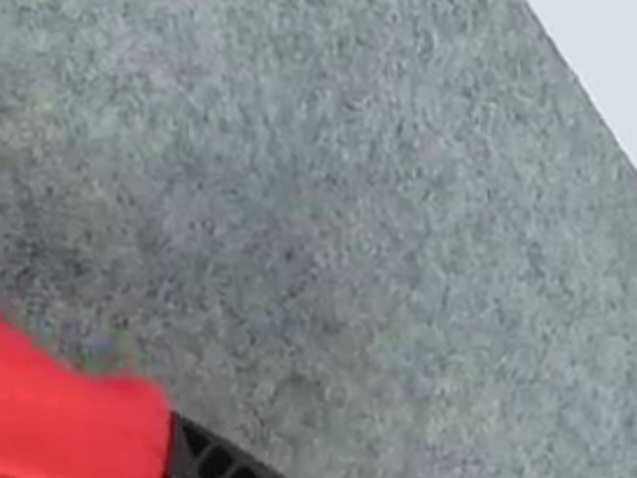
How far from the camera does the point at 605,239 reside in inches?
17.47

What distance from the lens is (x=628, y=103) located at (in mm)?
428

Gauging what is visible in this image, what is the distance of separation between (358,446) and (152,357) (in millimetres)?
89

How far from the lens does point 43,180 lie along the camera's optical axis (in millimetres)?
299

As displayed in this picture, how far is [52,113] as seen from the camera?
301mm

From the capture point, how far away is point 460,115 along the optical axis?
39.6 cm

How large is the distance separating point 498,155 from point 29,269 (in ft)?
0.629

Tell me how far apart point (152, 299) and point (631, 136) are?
0.222 m

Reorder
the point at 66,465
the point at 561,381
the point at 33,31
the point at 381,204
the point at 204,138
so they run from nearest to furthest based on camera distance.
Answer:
1. the point at 66,465
2. the point at 33,31
3. the point at 204,138
4. the point at 381,204
5. the point at 561,381

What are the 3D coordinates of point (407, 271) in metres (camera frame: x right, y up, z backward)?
(0.032, -0.012, -0.382)

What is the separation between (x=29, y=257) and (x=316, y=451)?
0.123 m

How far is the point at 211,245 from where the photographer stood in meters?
0.333

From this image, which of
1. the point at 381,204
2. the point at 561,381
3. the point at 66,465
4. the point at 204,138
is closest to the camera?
the point at 66,465

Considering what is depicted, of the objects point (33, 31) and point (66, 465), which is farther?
point (33, 31)

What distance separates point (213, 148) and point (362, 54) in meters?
0.069

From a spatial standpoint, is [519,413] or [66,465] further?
[519,413]

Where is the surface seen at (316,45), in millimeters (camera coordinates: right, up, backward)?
(-1, 65, -357)

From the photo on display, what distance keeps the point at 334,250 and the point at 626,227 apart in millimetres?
151

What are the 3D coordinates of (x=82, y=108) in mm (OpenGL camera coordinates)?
(-70, 39, -307)

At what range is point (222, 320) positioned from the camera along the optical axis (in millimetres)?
336

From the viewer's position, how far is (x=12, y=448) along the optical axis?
4.61 inches

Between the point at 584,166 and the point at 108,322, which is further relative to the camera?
the point at 584,166

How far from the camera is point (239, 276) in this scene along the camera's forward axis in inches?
13.38
